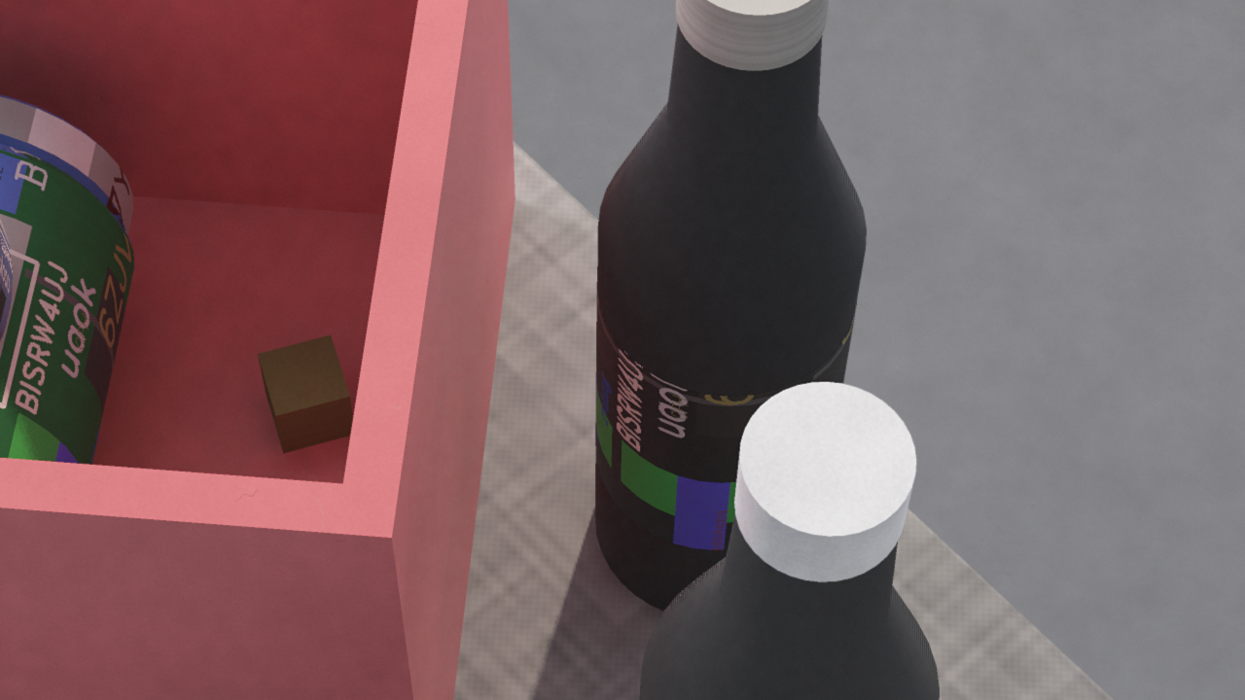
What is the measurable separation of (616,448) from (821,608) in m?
0.18

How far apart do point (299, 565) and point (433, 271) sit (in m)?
0.07

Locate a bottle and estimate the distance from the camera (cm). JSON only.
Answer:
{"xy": [716, 282], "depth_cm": 54.9}

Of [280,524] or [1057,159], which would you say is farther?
[1057,159]

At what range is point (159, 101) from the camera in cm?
70.1

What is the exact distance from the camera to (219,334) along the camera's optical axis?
0.72 metres

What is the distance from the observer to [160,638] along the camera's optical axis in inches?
21.45

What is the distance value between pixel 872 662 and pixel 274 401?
250 mm

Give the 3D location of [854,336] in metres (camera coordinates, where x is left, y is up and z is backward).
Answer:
(-0.155, 0.009, -1.724)

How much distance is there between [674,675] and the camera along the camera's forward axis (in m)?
0.50

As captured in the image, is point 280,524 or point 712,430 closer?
point 280,524

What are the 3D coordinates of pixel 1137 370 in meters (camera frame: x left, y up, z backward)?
(-0.342, -0.014, -1.713)

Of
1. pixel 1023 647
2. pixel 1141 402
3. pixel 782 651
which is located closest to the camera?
pixel 782 651

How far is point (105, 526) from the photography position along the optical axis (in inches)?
19.78

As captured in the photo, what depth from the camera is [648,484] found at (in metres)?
0.62

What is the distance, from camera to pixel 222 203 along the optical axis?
0.74m

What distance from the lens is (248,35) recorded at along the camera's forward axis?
2.210 feet

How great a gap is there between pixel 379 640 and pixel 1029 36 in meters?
1.40
